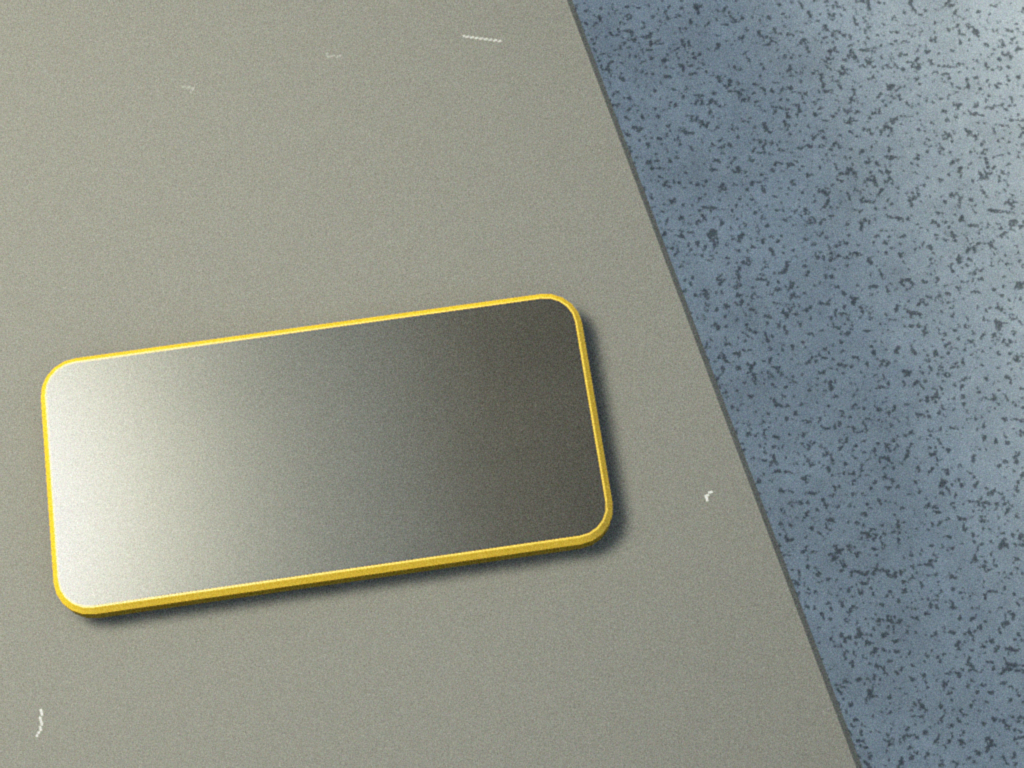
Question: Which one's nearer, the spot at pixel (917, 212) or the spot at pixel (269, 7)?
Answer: the spot at pixel (269, 7)

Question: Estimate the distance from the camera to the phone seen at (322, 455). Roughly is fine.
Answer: 52 cm

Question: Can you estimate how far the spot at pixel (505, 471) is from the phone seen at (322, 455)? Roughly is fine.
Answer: 5 cm

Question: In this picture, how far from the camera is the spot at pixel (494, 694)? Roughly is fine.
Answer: 51 cm

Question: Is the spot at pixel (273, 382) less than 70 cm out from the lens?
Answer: yes

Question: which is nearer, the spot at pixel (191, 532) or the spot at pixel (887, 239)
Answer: the spot at pixel (191, 532)

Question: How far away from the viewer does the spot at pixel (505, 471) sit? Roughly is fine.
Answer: 52 cm

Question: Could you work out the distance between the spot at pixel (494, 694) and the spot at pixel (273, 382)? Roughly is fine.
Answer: 11 cm

